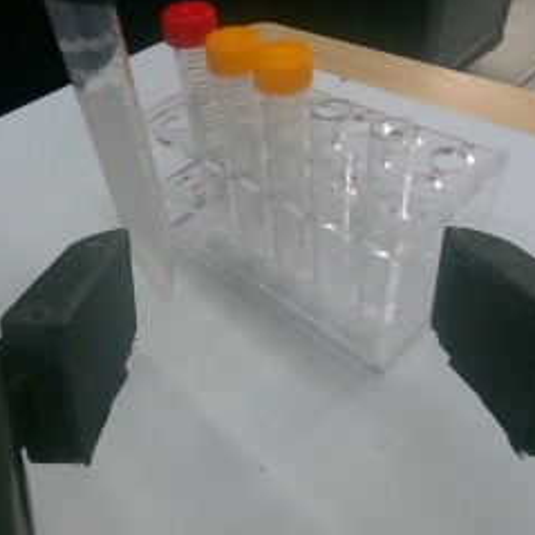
Camera distance of the red cap located at 189,27?
1: 18.5 centimetres
2: 56.3 centimetres
3: 32.2 centimetres
Answer:
1
I need the width of the orange cap located at 285,59. Give it in cm.
Answer:
2.0 centimetres
